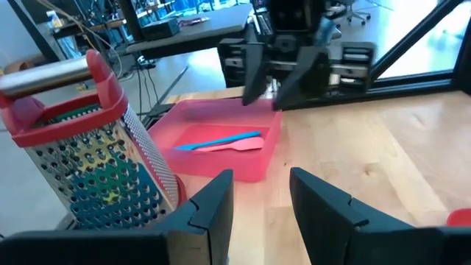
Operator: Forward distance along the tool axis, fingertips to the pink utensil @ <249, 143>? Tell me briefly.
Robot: Around 358 mm forward.
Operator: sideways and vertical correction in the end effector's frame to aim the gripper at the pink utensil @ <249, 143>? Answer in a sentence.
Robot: Move the gripper 12 mm right and 129 mm down.
